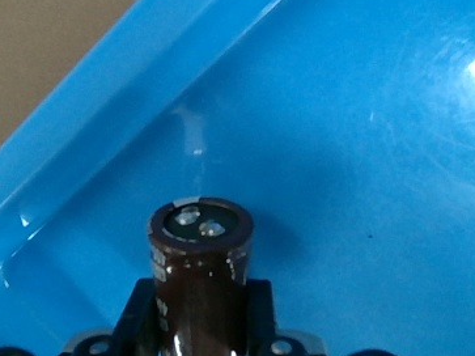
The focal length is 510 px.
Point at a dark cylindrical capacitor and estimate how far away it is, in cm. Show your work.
Location: (199, 234)
Edge pixels: (158, 308), (245, 308)
Size in pixels = 245 - 158 = 87 px
Actual size ~ 2.4 cm
Distance from the camera = focal length * actual size / size in pixels = 510 * 2.4 / 87 = 14.1 cm
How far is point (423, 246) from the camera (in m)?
0.161
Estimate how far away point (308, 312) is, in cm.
17.6
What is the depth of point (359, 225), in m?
0.163
